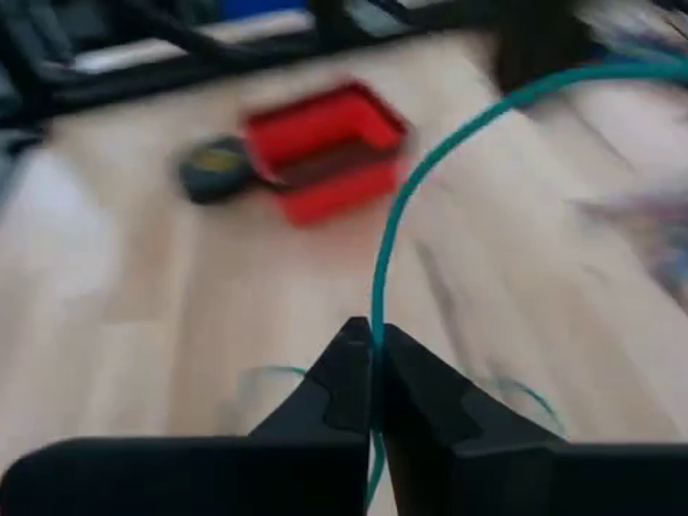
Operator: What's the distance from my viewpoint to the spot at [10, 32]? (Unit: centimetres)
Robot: Approx. 47.6 cm.
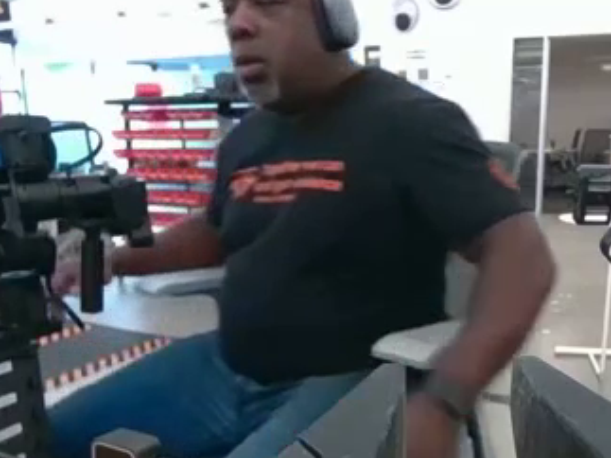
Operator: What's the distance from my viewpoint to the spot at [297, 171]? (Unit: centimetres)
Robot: Approx. 75.7 cm.
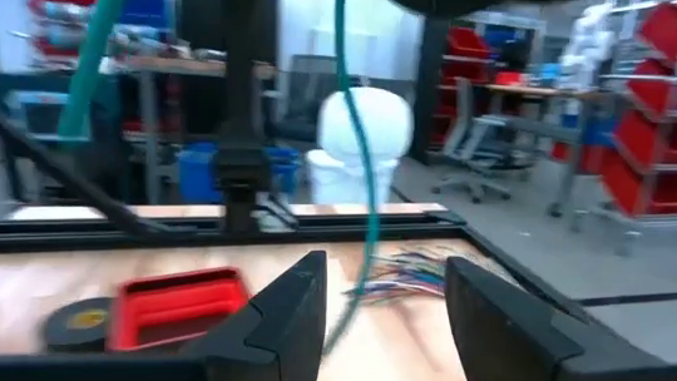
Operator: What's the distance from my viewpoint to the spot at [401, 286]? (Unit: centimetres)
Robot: Approx. 50.3 cm.
